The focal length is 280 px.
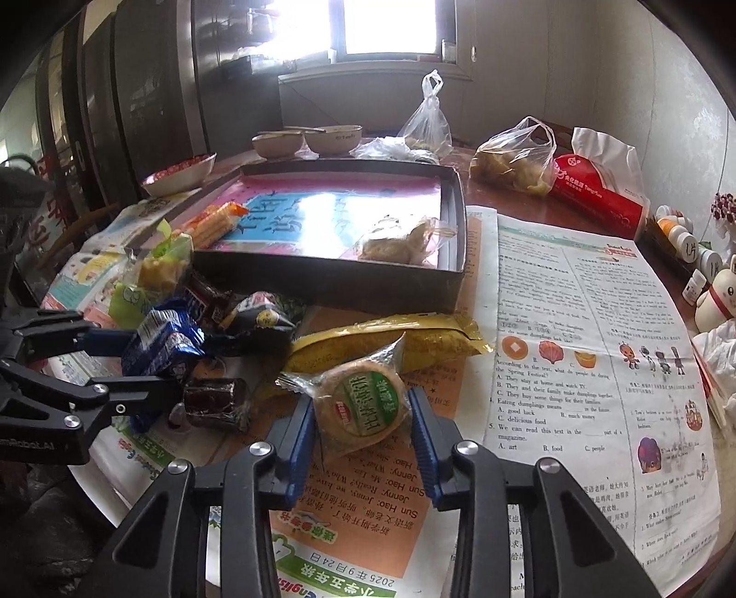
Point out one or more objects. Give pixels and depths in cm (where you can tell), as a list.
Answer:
- blue packet [161,343]: 12.5 cm
- red tissue pack [598,197]
- round pastry [363,405]: 10.2 cm
- long yellow packet [388,338]: 12.9 cm
- dark brown cake [215,403]: 11.1 cm

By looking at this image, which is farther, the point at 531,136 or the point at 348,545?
the point at 531,136

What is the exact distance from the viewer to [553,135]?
0.978 ft

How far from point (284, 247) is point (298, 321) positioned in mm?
82

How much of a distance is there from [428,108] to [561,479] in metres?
0.56

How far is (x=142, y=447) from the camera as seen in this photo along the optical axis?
10.9 cm

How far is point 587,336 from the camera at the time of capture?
0.526 feet

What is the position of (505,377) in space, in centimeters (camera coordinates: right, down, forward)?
(7.9, 3.1, 14.4)

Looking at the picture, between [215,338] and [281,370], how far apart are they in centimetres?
3.7

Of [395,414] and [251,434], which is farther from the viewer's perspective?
[251,434]

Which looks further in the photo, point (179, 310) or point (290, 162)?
point (290, 162)

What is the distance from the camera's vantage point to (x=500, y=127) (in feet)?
3.10

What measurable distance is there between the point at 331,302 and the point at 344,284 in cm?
2.0

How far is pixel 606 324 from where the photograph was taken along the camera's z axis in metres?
0.17

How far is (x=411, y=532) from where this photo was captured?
92 millimetres

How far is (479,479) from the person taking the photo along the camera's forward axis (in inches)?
2.43

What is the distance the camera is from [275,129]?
3.622 ft

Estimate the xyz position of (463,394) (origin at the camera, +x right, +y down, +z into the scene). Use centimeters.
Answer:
(5.1, 3.7, 13.7)
